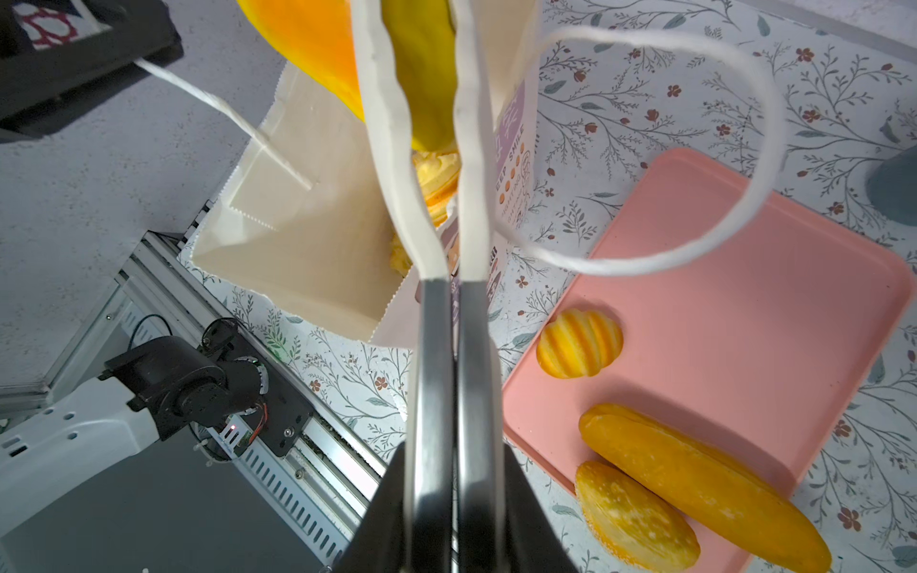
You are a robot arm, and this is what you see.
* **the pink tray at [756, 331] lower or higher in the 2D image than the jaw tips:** Higher
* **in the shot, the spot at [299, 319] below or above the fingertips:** Above
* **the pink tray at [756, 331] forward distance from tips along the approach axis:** 0.21 m
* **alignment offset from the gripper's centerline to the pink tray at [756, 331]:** Right: 0.32 m, down: 0.11 m
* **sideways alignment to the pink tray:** Right: 0.32 m
